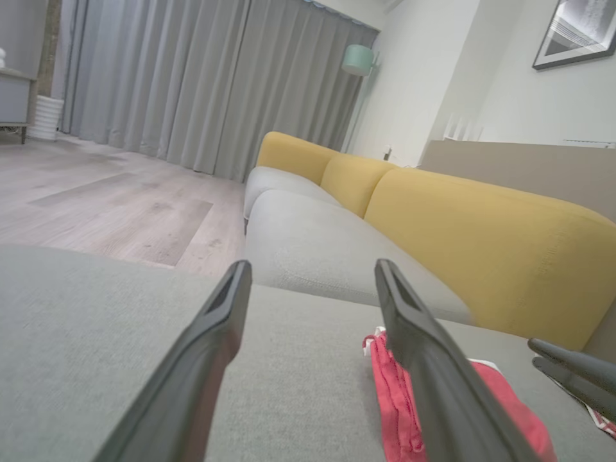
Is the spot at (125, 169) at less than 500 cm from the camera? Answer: Yes.
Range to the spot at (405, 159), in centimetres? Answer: 214.1 cm.
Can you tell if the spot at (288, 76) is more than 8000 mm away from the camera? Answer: No.
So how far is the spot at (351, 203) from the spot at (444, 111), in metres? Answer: 0.780 m.
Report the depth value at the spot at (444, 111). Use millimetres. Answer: 1896 mm.
